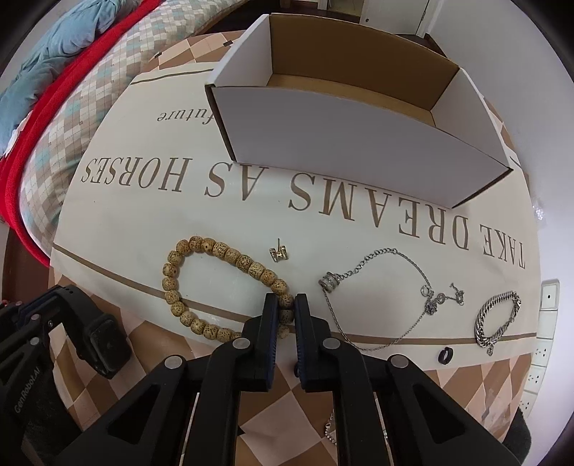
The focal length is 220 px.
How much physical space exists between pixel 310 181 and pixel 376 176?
0.148ft

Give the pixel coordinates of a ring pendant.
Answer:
(395, 287)

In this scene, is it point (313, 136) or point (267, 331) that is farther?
point (313, 136)

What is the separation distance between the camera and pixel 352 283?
5.17 inches

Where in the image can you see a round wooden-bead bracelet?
[187, 272]

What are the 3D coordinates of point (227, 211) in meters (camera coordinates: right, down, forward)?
(-0.038, -0.021, 0.142)

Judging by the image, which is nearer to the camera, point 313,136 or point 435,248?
point 313,136

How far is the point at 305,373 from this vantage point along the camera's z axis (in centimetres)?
6.4

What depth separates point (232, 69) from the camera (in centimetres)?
9.3

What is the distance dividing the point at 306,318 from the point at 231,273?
0.197ft

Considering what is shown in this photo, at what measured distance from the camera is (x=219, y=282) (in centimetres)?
13.2

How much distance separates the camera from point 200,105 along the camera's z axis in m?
0.166

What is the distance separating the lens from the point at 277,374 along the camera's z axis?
4.69 inches

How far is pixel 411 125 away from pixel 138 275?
7.46 inches

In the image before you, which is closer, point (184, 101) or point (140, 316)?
point (140, 316)

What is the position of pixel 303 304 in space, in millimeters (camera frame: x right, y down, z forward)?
(9, 30, 107)

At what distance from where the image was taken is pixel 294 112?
0.311 feet

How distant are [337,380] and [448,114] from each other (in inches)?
8.76

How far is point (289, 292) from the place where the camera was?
130 millimetres
